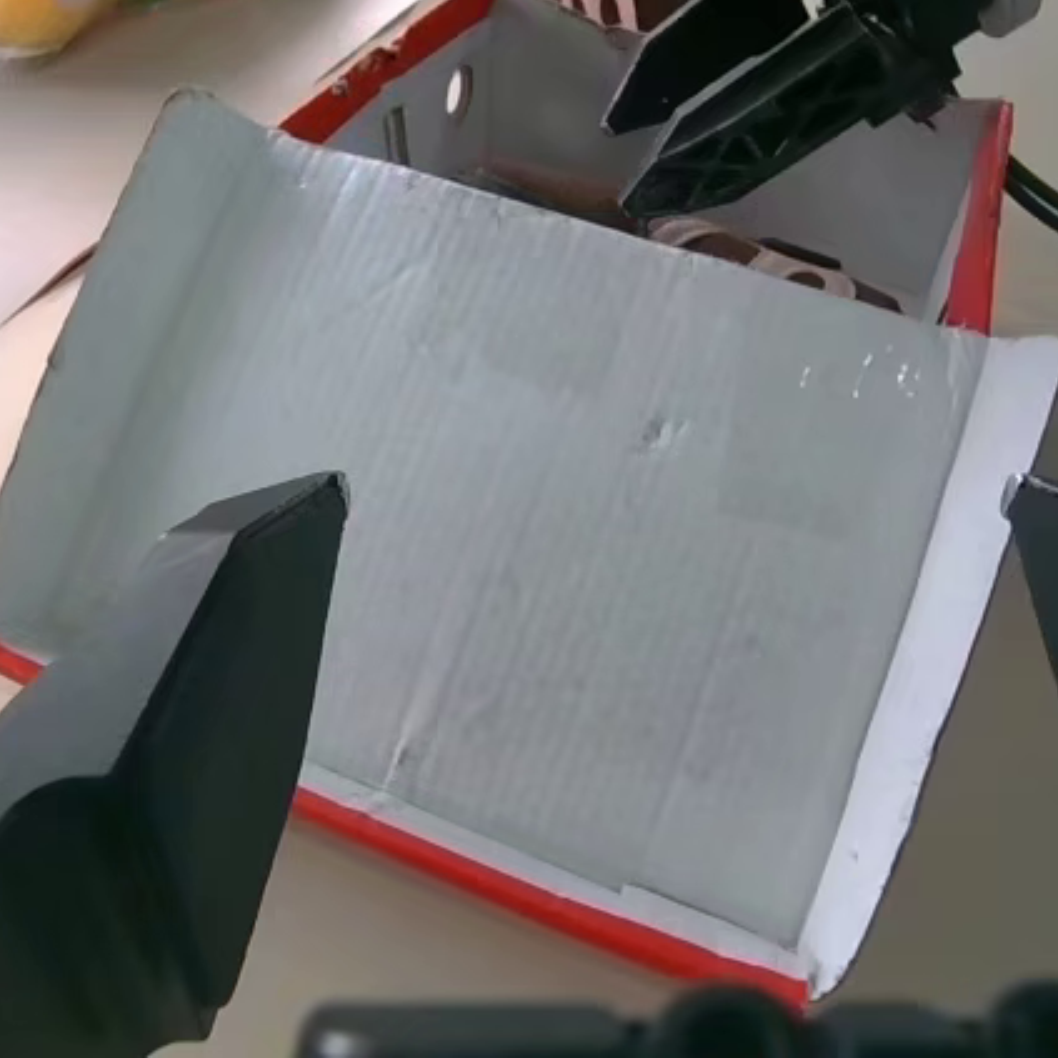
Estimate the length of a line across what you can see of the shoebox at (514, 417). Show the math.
Real span ≈ 21.3 cm
Edges: (96, 260), (987, 596)
Span in pixels = sqrt((987 - 96)^2 + (596 - 260)^2) = 952 px
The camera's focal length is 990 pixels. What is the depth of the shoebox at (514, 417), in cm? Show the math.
Distance = focal length * real span / span in pixels = 990 * 21.3 / 952 = 22.2 cm
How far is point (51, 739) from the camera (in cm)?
6.2
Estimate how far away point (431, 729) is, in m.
0.218
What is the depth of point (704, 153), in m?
0.255
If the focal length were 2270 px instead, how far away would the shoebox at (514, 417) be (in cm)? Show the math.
Distance = focal length * real span / span in pixels = 2270 * 21.3 / 952 = 50.8 cm
